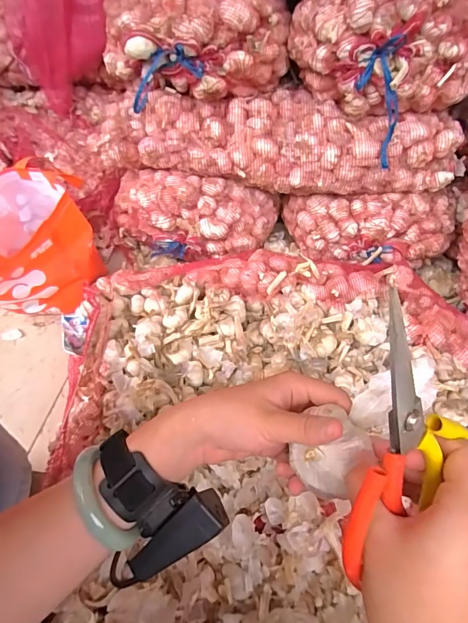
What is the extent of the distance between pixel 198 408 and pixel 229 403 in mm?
23

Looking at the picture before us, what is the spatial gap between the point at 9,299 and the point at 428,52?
882mm

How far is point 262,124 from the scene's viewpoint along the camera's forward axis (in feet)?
2.394

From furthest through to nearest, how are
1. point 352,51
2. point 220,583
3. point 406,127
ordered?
1. point 406,127
2. point 352,51
3. point 220,583

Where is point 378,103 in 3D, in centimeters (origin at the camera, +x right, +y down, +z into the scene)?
(27.2, -39.4, 68.3)

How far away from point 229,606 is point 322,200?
0.717 m

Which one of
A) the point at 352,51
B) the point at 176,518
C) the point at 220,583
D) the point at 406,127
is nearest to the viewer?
the point at 176,518

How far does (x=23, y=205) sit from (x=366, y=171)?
29.21 inches

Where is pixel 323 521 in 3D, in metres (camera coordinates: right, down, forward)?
(0.114, 0.264, 0.499)

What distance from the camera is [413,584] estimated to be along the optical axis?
0.600ft

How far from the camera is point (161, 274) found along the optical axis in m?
0.777

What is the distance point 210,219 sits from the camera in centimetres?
82.1

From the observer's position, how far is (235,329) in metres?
0.726

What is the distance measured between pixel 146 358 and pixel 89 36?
0.735 metres

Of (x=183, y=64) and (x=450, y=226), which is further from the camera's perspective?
(x=450, y=226)

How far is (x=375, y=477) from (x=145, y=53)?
76.0 cm

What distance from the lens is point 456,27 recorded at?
1.903 ft

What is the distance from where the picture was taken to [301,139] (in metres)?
0.717

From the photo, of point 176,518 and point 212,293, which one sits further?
point 212,293

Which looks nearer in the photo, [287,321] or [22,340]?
[287,321]

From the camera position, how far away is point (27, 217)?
2.901ft

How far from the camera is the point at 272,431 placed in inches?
10.61

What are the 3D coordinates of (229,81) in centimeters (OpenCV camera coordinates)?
(-0.8, -44.5, 70.5)
